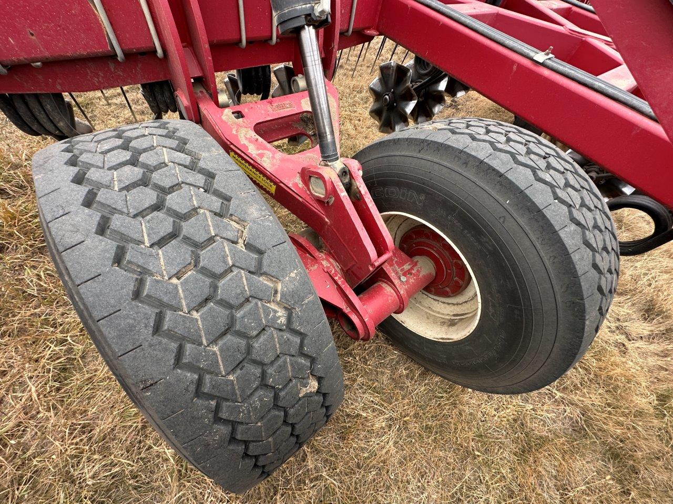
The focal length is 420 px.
<question>So how far away from us is the tire sidewall seen at [491, 265] in this picture?</question>
<answer>5.0 feet</answer>
<question>How much distance separates the camera from the chrome hydraulic rod seen at [317, 93]?</question>
<answer>4.5 feet</answer>
<question>From where the camera sits, does pixel [383, 284] lie nearer than the large black tire seen at [189, 293]? Yes or no?</question>
<answer>no</answer>
<question>Check whether the distance from the camera to pixel [588, 428] exceeds 20 feet. Yes or no?</question>
<answer>no</answer>
